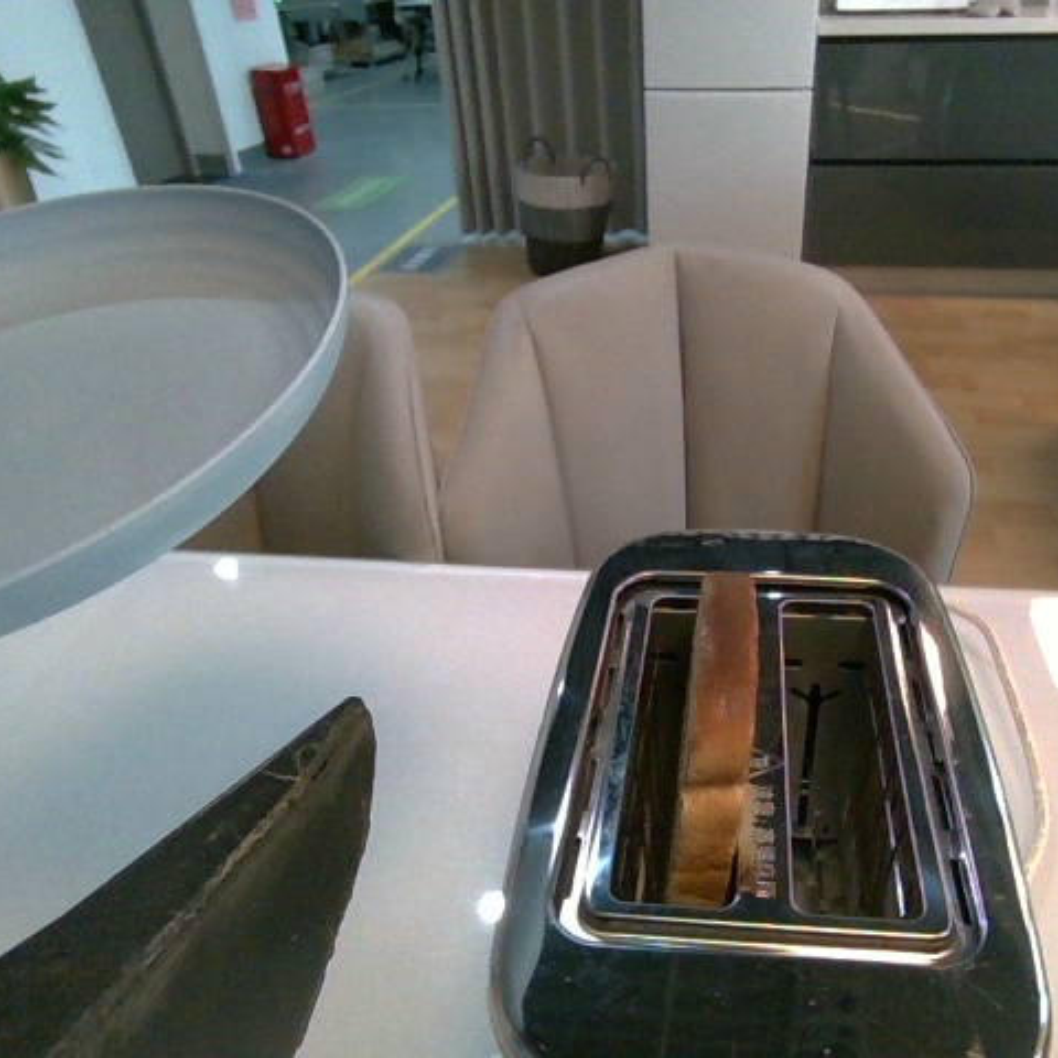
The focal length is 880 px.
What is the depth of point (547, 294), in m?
0.832
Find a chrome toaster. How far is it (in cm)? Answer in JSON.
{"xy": [772, 970], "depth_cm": 22.8}
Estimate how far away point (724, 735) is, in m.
0.261
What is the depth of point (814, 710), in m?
0.395
